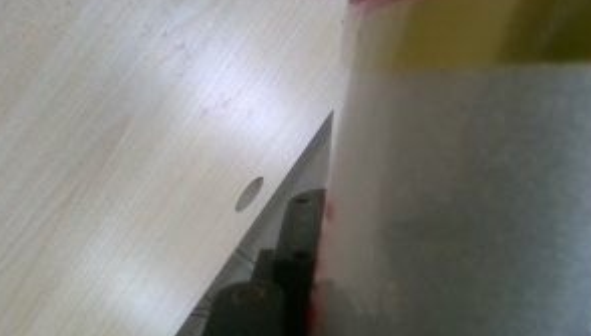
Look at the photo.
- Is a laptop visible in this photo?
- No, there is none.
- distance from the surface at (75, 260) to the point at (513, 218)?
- 313 millimeters.
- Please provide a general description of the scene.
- A pale, wood-grained surface with a small hole near its edge occupies the left side of the view. On the right, a blurred, whitish object with a yellow band at the top is very close to the camera. Black parts, probably belonging to the gripper, appear at the bottom between the two.
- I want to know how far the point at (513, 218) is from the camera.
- 53 millimeters.
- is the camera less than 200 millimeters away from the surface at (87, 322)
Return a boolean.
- False
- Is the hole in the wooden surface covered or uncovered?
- Uncovered.
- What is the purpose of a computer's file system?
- A file system organizes how data is stored on and retrieved from a storage device.
